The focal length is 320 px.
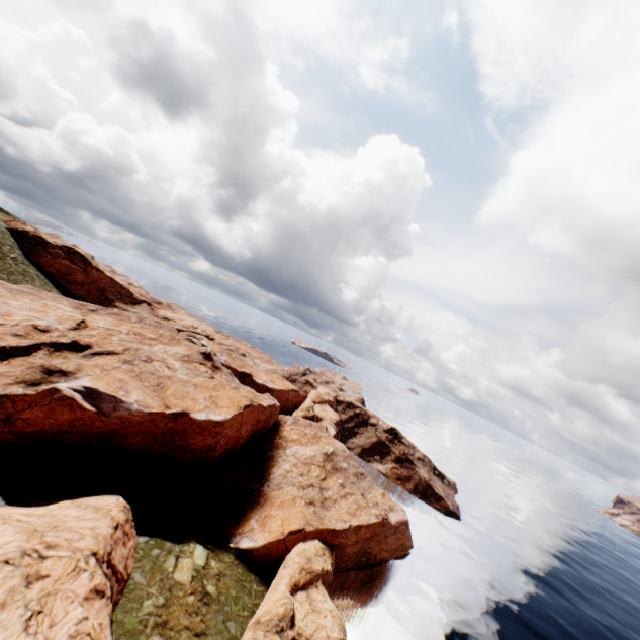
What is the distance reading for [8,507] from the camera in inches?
816

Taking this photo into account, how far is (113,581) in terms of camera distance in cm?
2022

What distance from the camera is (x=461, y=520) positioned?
68.0 metres

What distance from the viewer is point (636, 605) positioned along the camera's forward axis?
220 feet

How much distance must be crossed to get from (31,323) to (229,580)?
33112 millimetres

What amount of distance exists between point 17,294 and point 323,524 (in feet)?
154

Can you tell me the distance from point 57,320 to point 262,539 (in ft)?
118

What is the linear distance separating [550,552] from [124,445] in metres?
92.5

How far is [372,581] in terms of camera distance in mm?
38242

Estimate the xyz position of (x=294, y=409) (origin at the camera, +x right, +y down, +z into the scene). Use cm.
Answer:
(-576, 2063, 7321)

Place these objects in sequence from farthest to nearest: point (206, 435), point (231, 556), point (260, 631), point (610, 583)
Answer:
point (610, 583)
point (206, 435)
point (231, 556)
point (260, 631)

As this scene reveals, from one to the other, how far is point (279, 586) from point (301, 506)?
9976 millimetres

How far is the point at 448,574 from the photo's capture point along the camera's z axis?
4678 centimetres

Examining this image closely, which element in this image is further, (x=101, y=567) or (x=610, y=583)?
(x=610, y=583)

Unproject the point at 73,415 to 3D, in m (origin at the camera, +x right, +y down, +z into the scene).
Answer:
(-19.85, 7.72, 25.92)

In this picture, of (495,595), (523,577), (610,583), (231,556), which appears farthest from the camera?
(610,583)

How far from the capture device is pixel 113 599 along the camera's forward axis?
1998 centimetres

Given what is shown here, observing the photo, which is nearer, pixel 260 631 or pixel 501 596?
pixel 260 631

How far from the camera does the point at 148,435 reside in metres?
32.5

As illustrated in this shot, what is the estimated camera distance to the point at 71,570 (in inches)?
678

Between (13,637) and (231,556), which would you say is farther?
(231,556)

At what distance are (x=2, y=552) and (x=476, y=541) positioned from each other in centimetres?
7158

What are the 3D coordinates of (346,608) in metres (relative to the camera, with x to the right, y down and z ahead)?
(2.68, 29.60, 32.90)
